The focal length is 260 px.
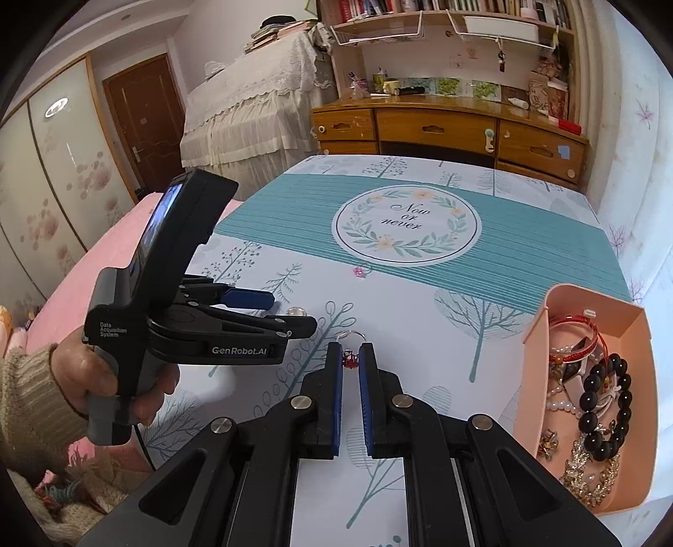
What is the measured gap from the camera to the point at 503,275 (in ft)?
0.784

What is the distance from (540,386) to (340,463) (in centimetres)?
14.3

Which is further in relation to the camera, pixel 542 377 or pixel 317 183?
pixel 317 183

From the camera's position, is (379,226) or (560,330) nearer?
(560,330)

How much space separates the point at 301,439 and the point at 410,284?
0.210 m

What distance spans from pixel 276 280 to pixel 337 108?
103.7cm

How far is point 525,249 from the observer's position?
0.852 feet

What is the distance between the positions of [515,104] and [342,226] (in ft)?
4.161

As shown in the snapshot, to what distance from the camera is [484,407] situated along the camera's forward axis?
0.157m

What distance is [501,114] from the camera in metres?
0.620

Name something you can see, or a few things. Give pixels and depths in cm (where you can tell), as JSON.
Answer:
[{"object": "box", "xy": [534, 358], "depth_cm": 14.7}, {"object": "red ring", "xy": [349, 359]}]

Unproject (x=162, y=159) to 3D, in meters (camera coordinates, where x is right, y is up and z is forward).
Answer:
(-2.181, 1.523, 2.180)

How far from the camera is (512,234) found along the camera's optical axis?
281mm

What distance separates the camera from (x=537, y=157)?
2.094 feet

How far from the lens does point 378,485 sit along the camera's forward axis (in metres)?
0.135

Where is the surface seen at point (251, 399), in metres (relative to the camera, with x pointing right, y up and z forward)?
(-0.082, -0.095, 0.194)

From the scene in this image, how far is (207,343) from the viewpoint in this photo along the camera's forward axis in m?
0.115

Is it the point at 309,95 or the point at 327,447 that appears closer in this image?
the point at 327,447
